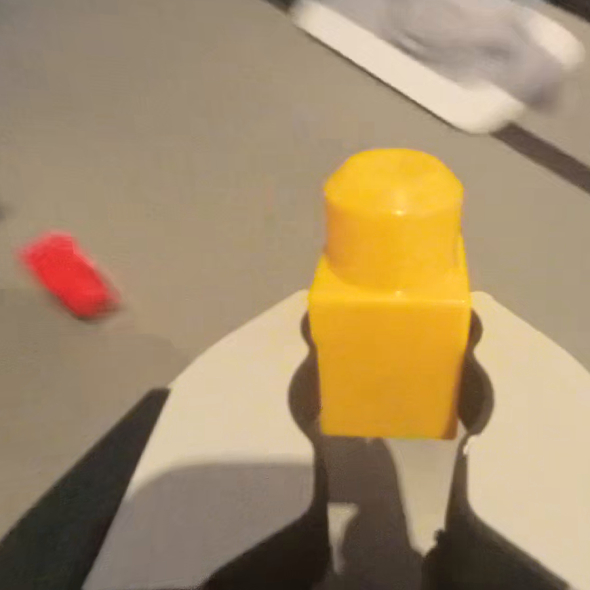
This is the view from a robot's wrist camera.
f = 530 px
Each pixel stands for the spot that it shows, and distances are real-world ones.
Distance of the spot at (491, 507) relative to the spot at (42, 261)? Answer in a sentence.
The spot at (491, 507) lies at a distance from the spot at (42, 261) of about 37.2cm.
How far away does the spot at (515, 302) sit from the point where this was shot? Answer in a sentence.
From the viewpoint of this photo, the spot at (515, 302) is 35.0cm away.
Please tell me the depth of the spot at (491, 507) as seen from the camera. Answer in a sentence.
Seen from the camera, the spot at (491, 507) lies at a depth of 6.7cm.
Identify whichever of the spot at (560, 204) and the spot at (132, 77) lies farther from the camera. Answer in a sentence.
From the camera's viewpoint, the farther of the spot at (560, 204) and the spot at (132, 77) is the spot at (132, 77).
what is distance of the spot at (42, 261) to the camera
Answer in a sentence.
From where the picture was taken, the spot at (42, 261) is about 38.6cm away.
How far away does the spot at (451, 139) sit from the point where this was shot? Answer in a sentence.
In camera coordinates, the spot at (451, 139) has a depth of 43.4cm.
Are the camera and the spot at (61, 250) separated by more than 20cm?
yep
